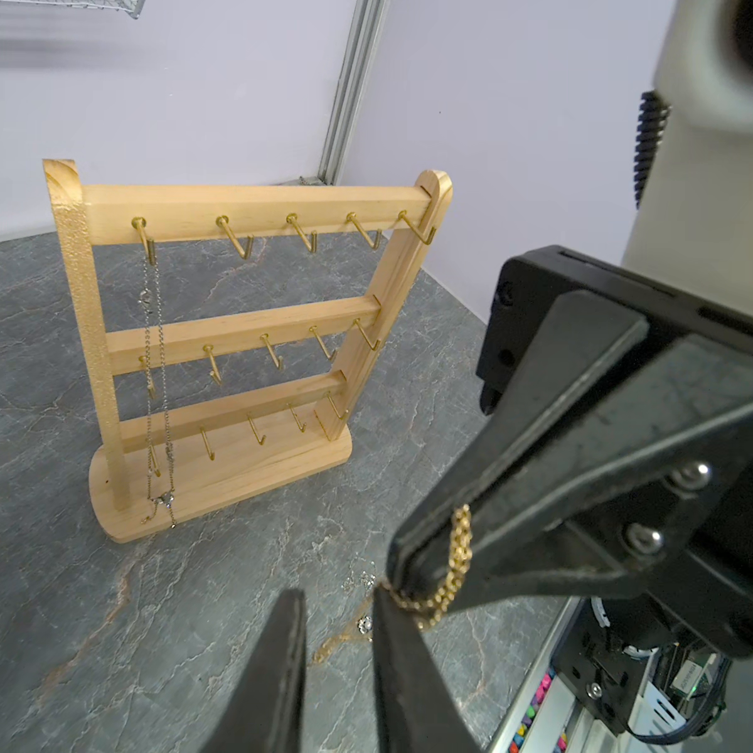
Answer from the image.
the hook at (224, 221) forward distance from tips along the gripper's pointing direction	6.5 inches
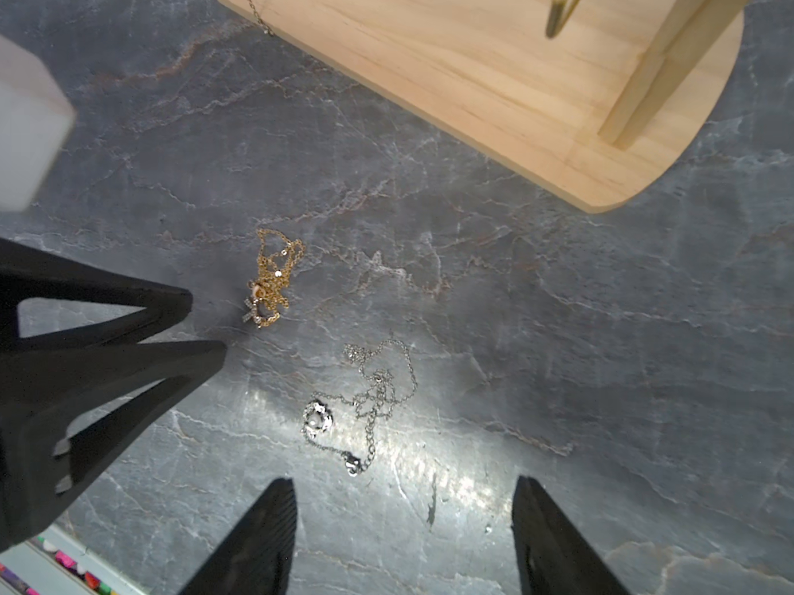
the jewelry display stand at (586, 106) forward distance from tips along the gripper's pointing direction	4.0 inches
